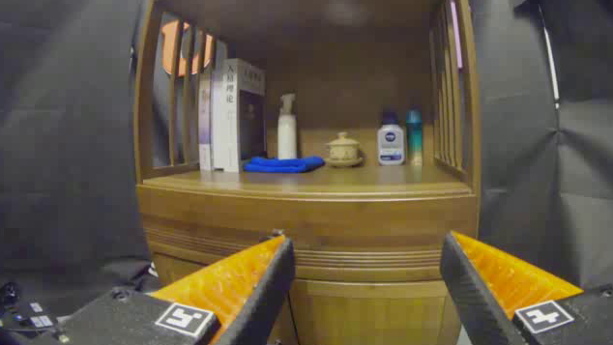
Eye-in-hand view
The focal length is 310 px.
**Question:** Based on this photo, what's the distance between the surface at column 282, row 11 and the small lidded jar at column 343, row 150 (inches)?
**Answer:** 14.5

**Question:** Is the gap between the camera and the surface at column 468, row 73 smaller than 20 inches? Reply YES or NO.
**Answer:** YES.

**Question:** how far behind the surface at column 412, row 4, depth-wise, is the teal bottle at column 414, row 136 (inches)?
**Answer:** 8.0

